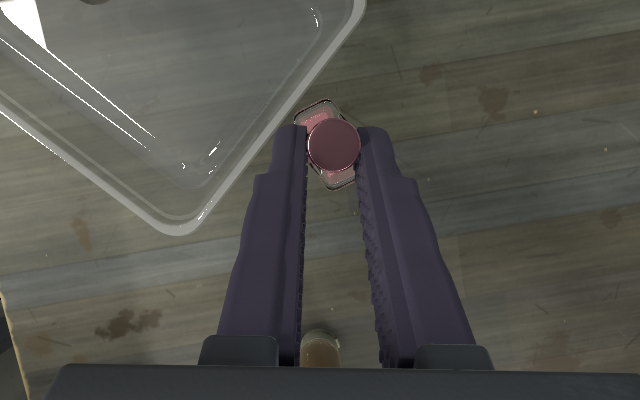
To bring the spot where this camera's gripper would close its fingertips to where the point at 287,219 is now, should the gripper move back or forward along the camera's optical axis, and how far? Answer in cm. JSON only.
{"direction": "back", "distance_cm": 5.7}

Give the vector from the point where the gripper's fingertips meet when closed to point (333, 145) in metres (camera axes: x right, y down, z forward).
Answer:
(0.000, 0.002, -0.021)

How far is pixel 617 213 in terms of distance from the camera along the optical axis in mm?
350

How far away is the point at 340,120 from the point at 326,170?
0.054 ft

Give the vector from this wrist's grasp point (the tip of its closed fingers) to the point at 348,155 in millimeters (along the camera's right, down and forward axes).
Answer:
(5, 5, -20)

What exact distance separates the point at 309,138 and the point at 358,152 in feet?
0.054

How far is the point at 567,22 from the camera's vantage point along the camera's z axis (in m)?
0.332

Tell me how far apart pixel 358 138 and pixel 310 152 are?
0.053ft

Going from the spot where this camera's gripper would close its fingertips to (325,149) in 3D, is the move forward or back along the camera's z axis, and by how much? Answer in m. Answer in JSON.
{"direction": "back", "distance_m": 0.020}

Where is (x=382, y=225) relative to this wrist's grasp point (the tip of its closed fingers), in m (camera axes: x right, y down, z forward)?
(0.011, 0.026, -0.056)

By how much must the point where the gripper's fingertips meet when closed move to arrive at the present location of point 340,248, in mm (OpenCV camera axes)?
(12, 57, 183)

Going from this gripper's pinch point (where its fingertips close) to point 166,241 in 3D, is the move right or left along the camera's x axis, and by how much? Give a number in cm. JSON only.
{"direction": "left", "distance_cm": 12.1}

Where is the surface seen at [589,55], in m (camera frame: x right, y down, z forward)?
(0.198, -0.106, 0.335)

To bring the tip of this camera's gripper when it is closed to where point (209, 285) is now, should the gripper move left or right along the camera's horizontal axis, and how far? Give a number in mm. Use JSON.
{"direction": "left", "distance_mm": 89}

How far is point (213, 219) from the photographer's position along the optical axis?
346 mm

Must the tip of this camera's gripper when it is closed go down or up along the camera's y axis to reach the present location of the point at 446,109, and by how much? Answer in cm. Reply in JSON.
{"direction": "up", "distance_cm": 4.8}

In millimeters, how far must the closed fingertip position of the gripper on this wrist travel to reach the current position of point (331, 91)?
179

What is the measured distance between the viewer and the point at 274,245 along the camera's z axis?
0.333ft

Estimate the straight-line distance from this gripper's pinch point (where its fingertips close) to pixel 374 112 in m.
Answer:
0.180

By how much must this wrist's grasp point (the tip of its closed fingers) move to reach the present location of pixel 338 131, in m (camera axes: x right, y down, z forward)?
(0.002, -0.002, -0.021)
